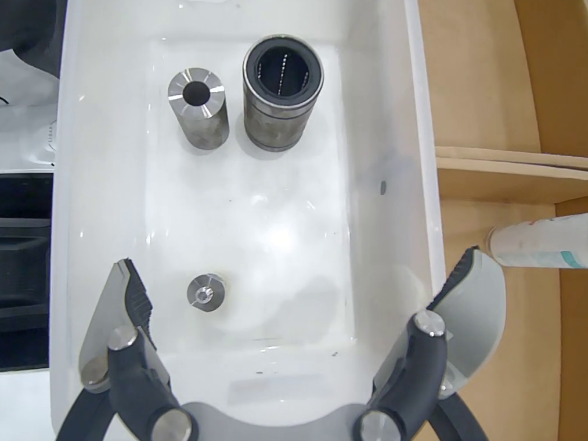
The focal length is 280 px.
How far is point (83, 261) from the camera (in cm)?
14.4
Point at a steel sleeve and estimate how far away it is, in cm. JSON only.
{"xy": [198, 109], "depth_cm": 18.5}
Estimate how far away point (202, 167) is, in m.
0.23
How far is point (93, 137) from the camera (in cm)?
15.8
